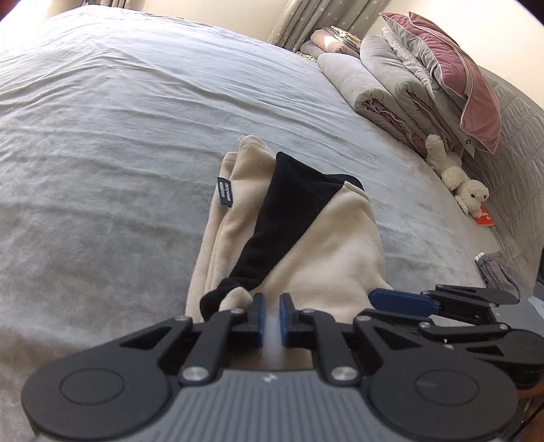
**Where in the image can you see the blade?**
I can't spot any blade.

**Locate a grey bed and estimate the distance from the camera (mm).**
<119, 136>, 225 mm

